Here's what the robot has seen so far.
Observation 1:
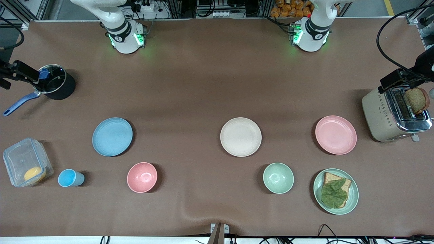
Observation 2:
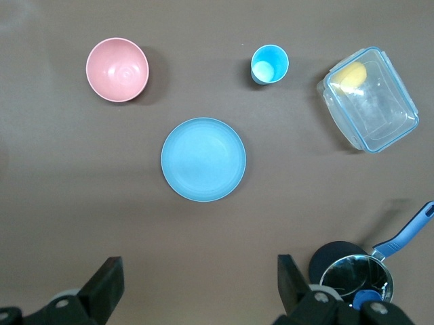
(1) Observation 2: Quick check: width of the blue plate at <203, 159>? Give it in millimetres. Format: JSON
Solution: {"estimate_mm": 201}
